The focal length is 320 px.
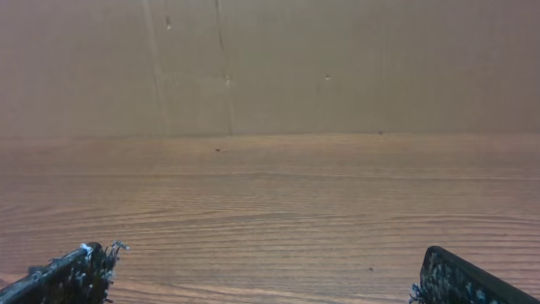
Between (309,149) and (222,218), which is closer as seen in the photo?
(222,218)

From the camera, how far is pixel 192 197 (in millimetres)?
459

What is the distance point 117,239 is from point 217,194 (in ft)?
0.46

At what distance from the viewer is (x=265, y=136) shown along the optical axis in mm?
628

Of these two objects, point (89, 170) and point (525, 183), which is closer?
point (525, 183)

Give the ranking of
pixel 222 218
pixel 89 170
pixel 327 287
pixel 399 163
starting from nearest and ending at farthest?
pixel 327 287 < pixel 222 218 < pixel 399 163 < pixel 89 170

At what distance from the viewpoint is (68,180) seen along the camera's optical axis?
531 mm

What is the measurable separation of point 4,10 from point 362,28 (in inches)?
27.11

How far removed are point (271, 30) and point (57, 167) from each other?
1.534 ft

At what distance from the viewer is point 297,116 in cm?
61.8

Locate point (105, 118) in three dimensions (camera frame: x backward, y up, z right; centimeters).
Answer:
(-67.9, 7.3, -35.9)

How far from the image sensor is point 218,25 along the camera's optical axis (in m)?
0.57

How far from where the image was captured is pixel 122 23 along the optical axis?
1.927 ft

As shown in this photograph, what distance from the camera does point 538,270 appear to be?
299mm

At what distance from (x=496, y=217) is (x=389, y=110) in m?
0.27

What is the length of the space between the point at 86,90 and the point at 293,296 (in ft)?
1.99

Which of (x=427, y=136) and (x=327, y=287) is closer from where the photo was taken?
(x=327, y=287)

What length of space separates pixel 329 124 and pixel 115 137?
1.514 feet

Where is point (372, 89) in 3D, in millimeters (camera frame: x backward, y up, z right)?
(-577, 115, 188)

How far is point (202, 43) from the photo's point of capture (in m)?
0.58

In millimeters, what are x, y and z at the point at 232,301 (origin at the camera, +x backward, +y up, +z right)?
(-296, -140, -35)

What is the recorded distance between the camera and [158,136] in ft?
2.23

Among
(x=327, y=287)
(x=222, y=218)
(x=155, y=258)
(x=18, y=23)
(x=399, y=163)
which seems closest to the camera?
(x=327, y=287)
